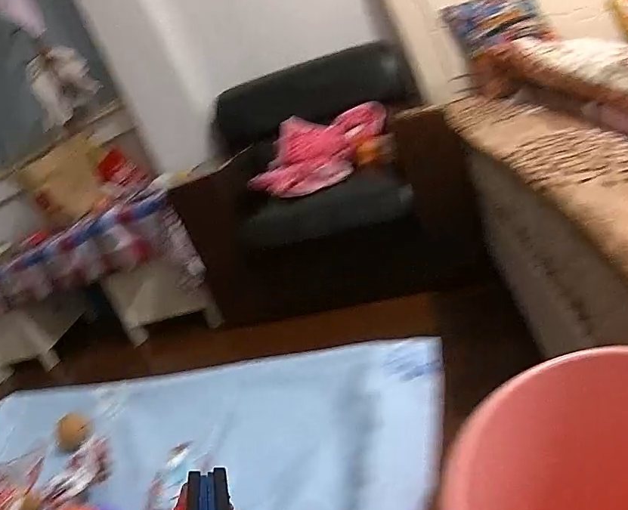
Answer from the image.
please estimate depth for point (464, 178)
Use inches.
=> About 51 in.
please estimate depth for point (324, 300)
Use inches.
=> About 58 in.
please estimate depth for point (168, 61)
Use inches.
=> About 73 in.
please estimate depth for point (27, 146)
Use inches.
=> About 86 in.
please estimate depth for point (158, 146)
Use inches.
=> About 79 in.
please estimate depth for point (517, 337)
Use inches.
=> About 44 in.
